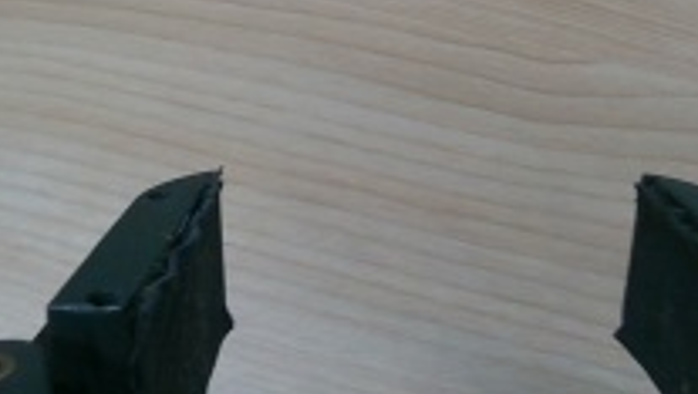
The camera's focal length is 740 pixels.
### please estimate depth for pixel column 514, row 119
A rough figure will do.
0.17 m.

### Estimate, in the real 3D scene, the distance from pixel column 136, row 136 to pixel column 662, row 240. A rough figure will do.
0.12 m.

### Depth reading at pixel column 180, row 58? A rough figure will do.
0.18 m.

